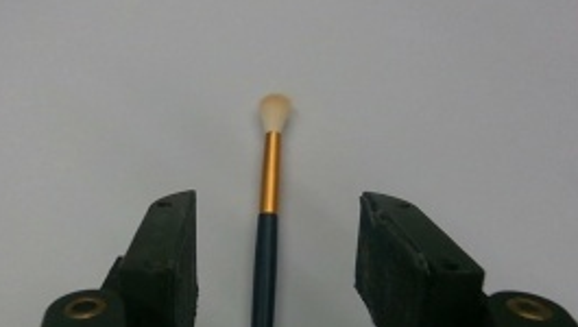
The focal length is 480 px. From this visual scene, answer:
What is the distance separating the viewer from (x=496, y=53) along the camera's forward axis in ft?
0.739

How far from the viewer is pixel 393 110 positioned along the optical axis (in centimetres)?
20.5

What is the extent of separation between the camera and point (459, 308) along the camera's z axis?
0.243 feet

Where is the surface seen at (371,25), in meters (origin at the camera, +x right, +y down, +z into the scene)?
(0.037, -0.063, 0.228)

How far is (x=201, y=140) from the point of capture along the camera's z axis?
0.620ft

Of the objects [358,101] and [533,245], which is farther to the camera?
[358,101]

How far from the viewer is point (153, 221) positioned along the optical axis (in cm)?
8.6

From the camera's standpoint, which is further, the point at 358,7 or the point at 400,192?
the point at 358,7

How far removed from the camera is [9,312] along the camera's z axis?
0.148 meters

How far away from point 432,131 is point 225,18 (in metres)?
0.105

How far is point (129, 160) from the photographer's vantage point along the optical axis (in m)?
0.182

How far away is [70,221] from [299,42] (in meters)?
0.125

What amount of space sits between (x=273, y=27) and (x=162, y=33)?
2.00 inches

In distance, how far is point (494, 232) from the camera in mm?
181

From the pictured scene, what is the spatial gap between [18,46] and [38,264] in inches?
4.16

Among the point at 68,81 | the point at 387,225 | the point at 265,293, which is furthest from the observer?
the point at 68,81

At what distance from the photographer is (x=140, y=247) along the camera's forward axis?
7.6 centimetres

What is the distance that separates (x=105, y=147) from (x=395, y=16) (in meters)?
0.145

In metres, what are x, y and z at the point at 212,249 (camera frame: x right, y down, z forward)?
(-0.027, 0.031, 0.167)

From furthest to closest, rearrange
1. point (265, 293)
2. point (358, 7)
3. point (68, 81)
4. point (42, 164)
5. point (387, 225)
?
1. point (358, 7)
2. point (68, 81)
3. point (42, 164)
4. point (265, 293)
5. point (387, 225)

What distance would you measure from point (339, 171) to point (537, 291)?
3.17 inches

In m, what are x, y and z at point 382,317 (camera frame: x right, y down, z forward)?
(0.018, 0.029, 0.090)

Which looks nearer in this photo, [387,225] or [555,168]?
[387,225]
